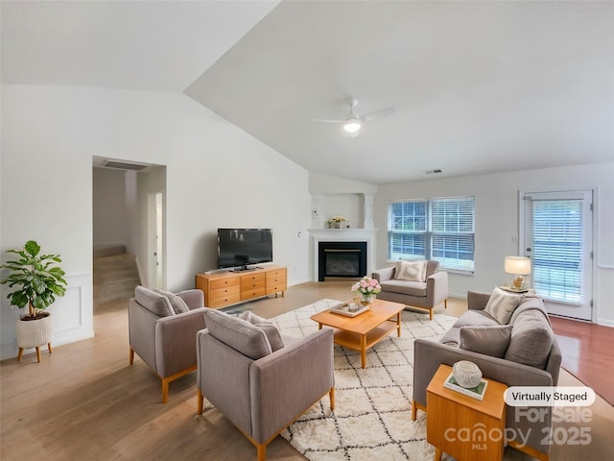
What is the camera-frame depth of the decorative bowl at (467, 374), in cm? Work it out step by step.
Opposite edges: (451, 373), (482, 373)
Real span across the line of sight ≈ 18.3 cm
Apparent span = 482 - 451 = 31 px
Focal length ≈ 280 px
Depth = focal length * real span / apparent span = 280 * 18.3 / 31 = 165.3 cm
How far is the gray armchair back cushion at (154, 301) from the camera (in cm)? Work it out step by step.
Opposite edges: (134, 293), (174, 312)
Real span across the line of sight ≈ 40.1 cm
Apparent span = sqrt((174 - 134)^2 + (312 - 293)^2) = 44 px
Depth = focal length * real span / apparent span = 280 * 40.1 / 44 = 255.2 cm
